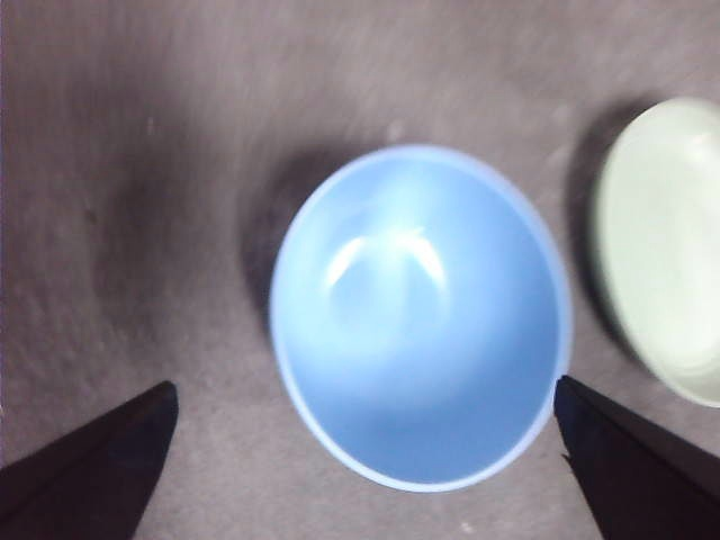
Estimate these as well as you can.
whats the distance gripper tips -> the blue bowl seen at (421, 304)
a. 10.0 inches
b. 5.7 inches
b
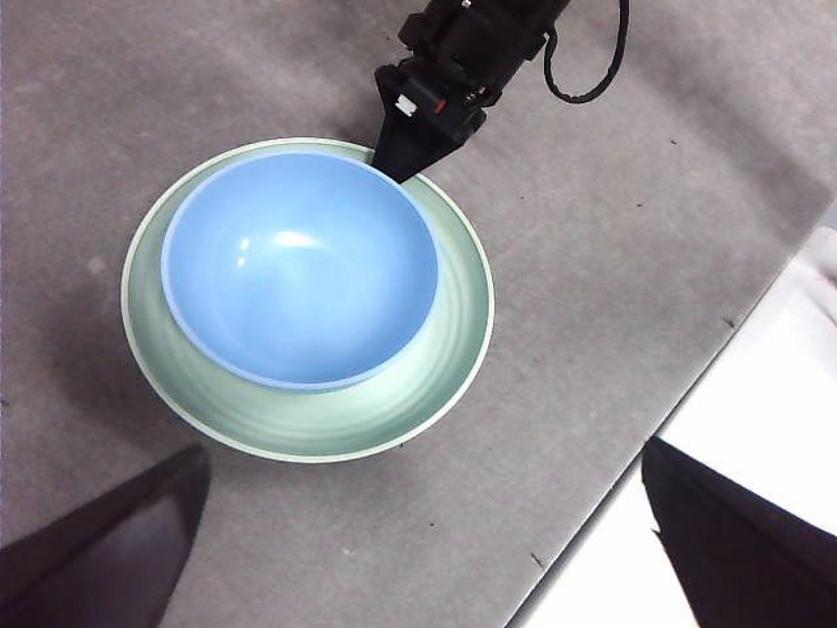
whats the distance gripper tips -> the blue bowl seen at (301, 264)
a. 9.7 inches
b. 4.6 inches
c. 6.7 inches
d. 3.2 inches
a
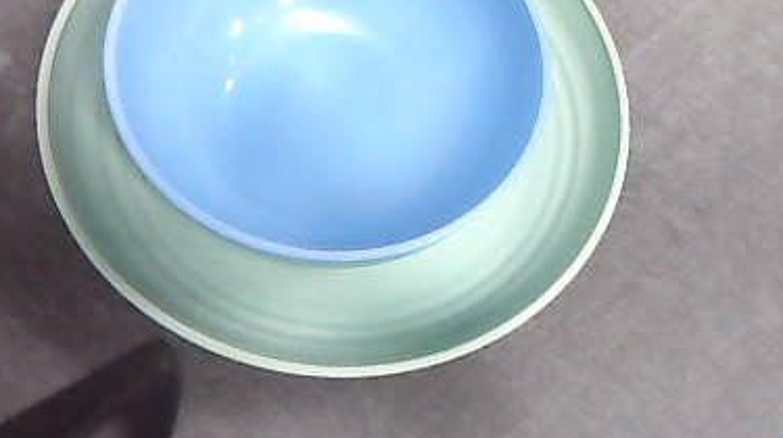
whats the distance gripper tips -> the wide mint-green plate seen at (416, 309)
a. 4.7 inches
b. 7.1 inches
b
